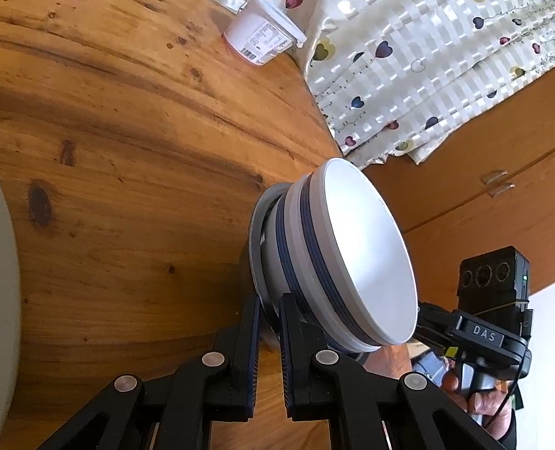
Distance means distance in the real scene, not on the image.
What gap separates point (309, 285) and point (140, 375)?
9.5 centimetres

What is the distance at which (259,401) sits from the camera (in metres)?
0.158

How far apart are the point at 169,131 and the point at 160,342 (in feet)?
0.510

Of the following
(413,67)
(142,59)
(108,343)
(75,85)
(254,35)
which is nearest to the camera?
(108,343)

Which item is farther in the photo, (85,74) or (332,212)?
(85,74)

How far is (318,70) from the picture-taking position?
710 mm

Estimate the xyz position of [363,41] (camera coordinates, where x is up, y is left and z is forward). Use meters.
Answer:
(0.475, -0.227, 0.600)

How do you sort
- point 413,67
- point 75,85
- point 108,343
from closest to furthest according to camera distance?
1. point 108,343
2. point 75,85
3. point 413,67

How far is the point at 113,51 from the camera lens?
186 millimetres

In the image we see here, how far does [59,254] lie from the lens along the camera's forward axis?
0.109 meters

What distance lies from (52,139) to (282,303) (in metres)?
0.159

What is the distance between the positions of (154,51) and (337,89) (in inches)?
30.15

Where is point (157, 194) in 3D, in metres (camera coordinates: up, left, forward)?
(0.020, 0.078, 0.172)

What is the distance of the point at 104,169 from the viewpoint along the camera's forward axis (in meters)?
0.147

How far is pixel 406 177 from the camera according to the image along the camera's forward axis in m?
1.018

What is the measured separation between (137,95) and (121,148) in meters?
0.062

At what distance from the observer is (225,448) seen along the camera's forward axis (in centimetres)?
12.4

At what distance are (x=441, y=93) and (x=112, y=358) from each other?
1072 millimetres

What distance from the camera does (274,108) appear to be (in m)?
0.378

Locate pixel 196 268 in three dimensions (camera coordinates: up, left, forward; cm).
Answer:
(-2.7, 5.1, 17.3)

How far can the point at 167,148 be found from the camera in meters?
0.195

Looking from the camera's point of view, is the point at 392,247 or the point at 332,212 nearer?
the point at 332,212

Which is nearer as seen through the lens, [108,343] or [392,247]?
[108,343]
